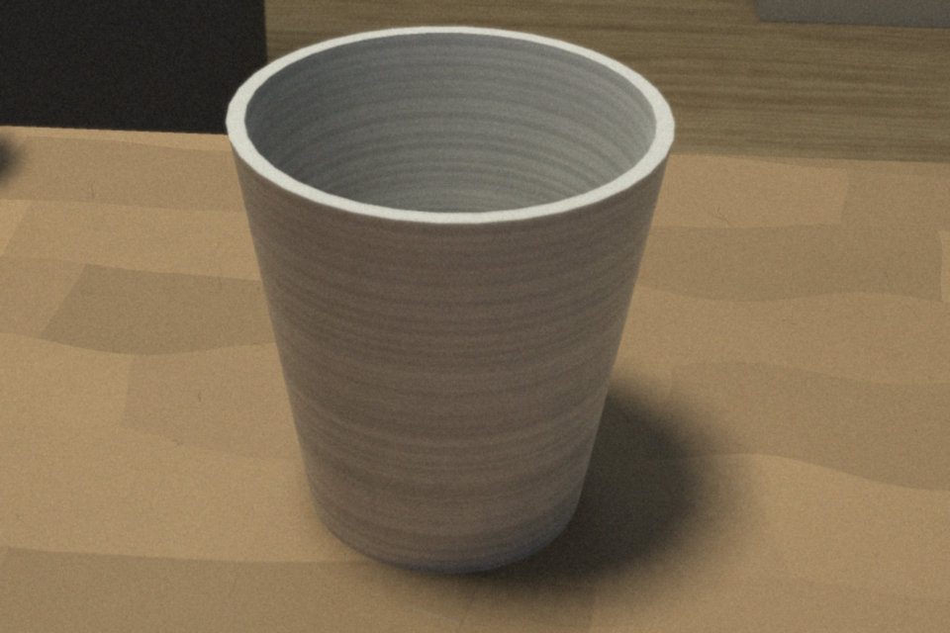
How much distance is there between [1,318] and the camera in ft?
1.191

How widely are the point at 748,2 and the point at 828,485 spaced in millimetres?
2548

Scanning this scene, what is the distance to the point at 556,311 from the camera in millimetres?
259

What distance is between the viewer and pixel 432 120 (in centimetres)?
31.0

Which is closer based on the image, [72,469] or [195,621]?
[195,621]

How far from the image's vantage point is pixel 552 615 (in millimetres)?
286

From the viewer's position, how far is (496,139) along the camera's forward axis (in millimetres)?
310

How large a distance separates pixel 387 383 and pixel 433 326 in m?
0.016

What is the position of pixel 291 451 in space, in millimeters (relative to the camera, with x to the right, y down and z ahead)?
(-37, 27, 324)

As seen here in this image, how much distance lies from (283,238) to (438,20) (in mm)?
2460

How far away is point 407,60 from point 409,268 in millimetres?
70

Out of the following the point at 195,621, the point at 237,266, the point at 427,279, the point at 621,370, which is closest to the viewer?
the point at 427,279

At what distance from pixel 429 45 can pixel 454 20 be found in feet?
7.904

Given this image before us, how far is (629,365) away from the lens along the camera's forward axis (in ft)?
1.159

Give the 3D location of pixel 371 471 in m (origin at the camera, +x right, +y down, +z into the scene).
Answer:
(-0.018, 0.027, 0.281)

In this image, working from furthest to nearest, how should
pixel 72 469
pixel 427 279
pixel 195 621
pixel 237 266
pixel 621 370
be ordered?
pixel 237 266
pixel 621 370
pixel 72 469
pixel 195 621
pixel 427 279

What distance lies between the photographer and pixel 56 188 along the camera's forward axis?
41.5 cm

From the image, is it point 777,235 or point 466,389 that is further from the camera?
point 777,235

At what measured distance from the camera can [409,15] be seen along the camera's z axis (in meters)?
2.685

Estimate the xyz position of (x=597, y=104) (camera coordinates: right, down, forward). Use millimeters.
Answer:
(23, -39, 295)

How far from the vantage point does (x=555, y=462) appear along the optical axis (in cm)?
28.6

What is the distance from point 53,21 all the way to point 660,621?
129.8cm

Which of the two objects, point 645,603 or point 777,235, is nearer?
point 645,603
